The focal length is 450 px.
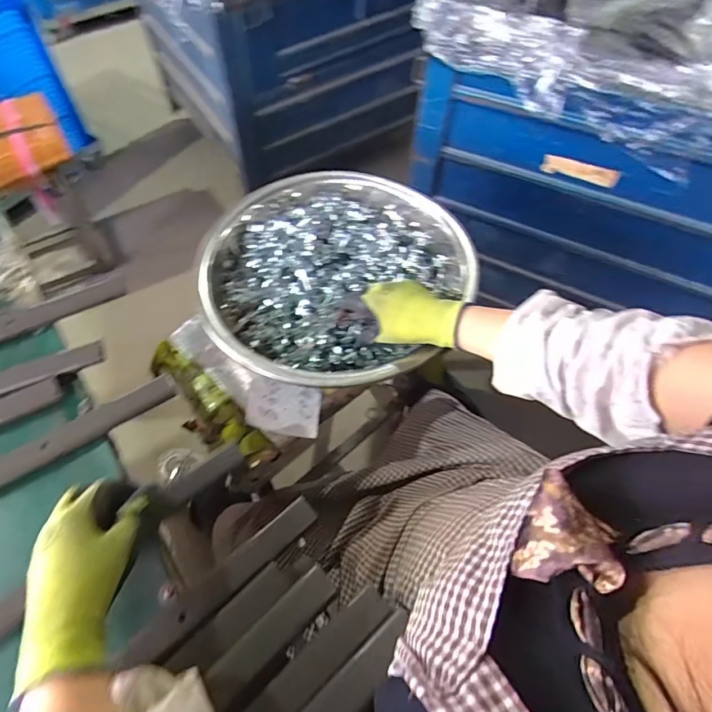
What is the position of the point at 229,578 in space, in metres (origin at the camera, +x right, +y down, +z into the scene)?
(-0.109, 0.188, 0.375)

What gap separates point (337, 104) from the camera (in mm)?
1470

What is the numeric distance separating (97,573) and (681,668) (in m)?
0.34

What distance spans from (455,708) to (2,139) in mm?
1485

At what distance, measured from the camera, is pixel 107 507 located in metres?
0.37

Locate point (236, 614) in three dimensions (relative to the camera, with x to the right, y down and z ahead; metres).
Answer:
(-0.097, 0.206, 0.355)

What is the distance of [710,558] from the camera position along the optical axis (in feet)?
0.73

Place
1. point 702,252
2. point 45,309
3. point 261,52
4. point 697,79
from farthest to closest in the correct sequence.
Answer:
1. point 261,52
2. point 702,252
3. point 697,79
4. point 45,309

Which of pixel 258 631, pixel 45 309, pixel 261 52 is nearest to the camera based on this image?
pixel 258 631

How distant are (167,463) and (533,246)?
1014 mm

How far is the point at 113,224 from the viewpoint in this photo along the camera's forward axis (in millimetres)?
1630

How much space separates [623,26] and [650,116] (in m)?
0.73

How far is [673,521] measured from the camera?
0.775ft

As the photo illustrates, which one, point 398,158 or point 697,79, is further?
point 398,158

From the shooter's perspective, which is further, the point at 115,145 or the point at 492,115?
the point at 115,145

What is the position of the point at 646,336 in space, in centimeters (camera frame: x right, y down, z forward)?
(24.1, -1.8, 40.9)

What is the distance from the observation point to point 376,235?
701mm

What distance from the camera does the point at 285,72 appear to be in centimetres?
128.7

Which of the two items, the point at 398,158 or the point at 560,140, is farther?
the point at 398,158

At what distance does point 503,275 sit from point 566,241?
193 millimetres

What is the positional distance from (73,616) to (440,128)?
1.00 meters

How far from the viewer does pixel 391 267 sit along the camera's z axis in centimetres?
67.5

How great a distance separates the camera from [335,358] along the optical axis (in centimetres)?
62.3
